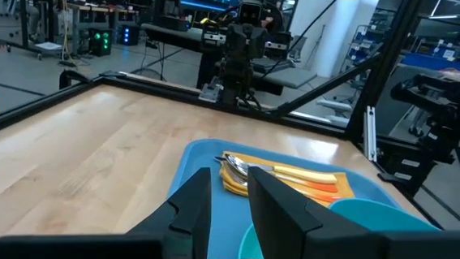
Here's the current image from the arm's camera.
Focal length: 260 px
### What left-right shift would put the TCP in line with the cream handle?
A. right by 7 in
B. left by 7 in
A. right by 7 in

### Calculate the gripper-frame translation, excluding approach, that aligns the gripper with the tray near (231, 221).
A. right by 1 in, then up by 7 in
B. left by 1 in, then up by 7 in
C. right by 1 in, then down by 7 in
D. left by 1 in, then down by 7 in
C. right by 1 in, then down by 7 in

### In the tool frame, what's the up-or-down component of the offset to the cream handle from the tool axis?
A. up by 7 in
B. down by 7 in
B. down by 7 in

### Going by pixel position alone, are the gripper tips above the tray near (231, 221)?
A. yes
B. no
A. yes

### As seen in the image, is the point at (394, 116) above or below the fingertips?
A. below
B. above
B. above

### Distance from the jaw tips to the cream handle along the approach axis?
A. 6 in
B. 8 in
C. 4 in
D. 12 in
D. 12 in

